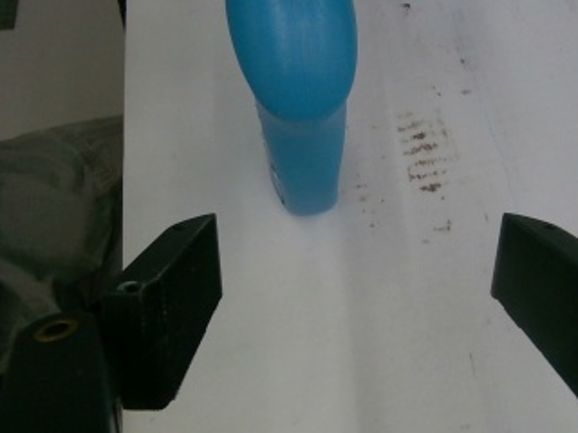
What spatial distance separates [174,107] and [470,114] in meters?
0.248

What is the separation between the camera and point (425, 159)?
1.001 ft

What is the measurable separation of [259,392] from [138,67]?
0.287m

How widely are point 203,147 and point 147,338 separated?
0.270m

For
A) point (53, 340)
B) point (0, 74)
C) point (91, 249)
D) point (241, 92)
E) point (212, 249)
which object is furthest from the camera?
point (0, 74)

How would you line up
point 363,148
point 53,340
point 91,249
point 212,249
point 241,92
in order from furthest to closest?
point 91,249, point 241,92, point 363,148, point 212,249, point 53,340

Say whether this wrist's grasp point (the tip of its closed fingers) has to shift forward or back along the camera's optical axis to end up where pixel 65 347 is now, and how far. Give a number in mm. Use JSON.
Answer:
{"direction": "back", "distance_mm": 49}

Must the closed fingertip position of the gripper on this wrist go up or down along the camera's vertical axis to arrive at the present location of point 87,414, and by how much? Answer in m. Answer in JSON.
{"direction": "down", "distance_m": 0.018}

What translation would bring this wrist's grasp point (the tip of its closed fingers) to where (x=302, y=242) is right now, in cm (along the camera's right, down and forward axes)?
(-0.7, 1.3, 18.2)

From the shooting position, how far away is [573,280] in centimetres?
7.0

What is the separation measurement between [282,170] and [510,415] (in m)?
0.219

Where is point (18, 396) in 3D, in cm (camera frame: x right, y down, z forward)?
(-3.5, 2.3, 5.4)

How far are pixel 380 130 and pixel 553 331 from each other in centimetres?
25.9

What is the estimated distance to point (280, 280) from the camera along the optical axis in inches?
11.27

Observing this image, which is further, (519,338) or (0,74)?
(0,74)

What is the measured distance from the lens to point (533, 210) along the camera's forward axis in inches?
11.22

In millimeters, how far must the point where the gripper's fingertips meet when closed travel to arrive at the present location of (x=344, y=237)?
182

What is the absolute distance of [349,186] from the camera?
0.304 meters

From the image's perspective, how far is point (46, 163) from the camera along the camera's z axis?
0.458 m

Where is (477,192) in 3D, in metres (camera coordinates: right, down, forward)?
(0.147, -0.019, 0.293)

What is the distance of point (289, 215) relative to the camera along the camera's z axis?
0.986 ft

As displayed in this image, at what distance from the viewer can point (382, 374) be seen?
0.261 metres

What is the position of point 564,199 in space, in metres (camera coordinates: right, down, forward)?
(0.213, -0.013, 0.285)

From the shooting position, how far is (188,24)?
0.362m

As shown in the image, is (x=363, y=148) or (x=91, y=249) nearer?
(x=363, y=148)

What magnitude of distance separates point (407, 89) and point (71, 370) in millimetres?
325

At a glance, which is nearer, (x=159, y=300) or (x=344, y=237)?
(x=159, y=300)
